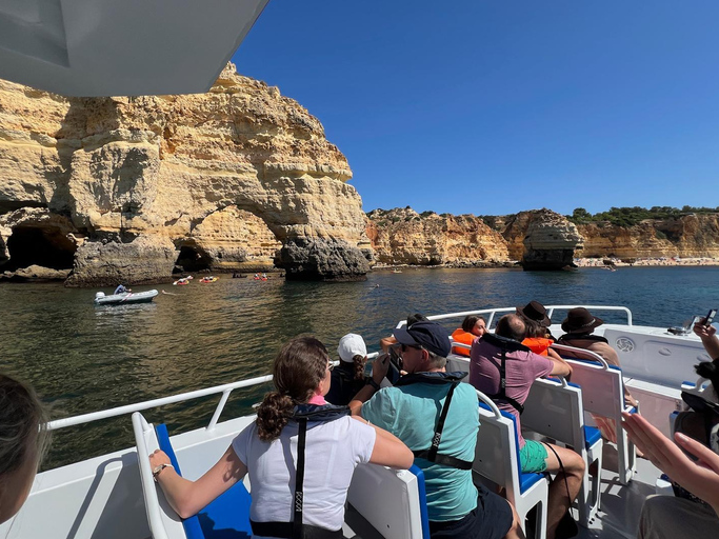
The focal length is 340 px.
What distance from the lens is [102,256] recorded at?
22.0 metres

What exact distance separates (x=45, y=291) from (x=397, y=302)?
21212 millimetres

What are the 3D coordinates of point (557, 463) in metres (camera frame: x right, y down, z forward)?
(1.34, 1.32, 2.39)

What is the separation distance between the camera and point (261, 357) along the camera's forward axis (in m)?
8.15

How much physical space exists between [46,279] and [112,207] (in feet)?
36.9

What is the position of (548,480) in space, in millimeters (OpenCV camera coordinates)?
(1331, 1493, 2476)

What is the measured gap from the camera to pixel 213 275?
115 ft

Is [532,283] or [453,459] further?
[532,283]

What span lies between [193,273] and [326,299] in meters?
24.3

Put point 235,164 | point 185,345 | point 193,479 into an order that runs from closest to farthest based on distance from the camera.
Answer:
point 193,479
point 185,345
point 235,164

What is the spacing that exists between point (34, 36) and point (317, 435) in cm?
242

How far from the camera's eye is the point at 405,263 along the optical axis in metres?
63.6

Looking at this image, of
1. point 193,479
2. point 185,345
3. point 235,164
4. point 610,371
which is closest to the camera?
point 193,479

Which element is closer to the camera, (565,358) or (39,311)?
(565,358)

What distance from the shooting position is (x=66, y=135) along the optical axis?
2335 centimetres

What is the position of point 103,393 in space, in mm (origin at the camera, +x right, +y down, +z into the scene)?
(-4672, 2254, 5939)

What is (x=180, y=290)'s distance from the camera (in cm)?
2175

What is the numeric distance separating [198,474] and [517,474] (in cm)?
208

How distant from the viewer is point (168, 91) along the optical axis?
2.37m

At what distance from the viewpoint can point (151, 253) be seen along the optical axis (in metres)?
23.7

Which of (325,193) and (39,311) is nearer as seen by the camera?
(39,311)

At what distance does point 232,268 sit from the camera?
37983mm

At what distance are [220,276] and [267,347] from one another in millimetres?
27958
